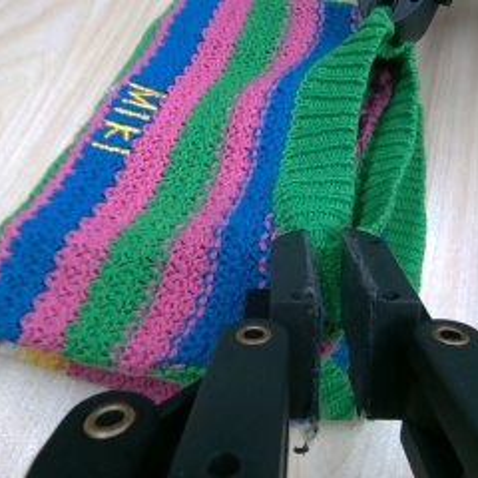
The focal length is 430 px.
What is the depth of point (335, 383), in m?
0.112
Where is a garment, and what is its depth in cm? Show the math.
Pixel: (247, 144)
Endpoints: (43, 180), (426, 219)
Span in the image = sqrt((426 - 43)^2 + (219 - 180)^2) = 385 px
Real span: about 12.0 cm
Distance from the camera = focal length * real span / span in the image = 430 * 12.0 / 385 = 13.4 cm
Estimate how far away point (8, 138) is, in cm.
17.4
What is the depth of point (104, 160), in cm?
13.6
